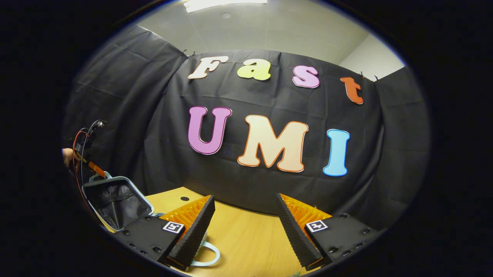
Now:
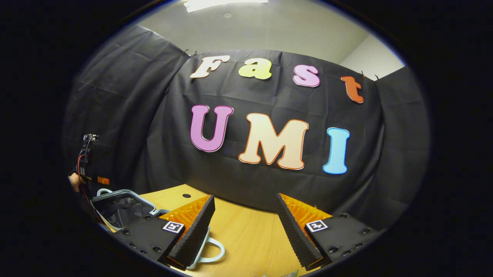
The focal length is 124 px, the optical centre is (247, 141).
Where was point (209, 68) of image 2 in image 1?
[207, 69]
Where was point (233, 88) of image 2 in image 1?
[231, 89]
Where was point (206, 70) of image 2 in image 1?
[204, 71]
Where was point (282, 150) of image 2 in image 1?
[281, 152]
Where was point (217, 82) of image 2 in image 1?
[215, 83]
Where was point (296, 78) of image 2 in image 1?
[295, 79]
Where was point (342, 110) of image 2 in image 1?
[342, 111]
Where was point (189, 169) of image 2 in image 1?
[187, 171]
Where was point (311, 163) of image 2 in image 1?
[310, 165]
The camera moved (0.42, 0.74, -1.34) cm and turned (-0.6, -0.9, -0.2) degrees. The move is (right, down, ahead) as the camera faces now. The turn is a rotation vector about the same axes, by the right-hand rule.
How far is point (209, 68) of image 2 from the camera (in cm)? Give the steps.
Same point in image 1: (207, 69)
Lens distortion: too large to triangulate
Depth ~ 84.7 cm
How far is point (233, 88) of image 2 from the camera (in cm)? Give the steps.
Same point in image 1: (231, 89)
Lens distortion: too large to triangulate
Depth ~ 76.2 cm
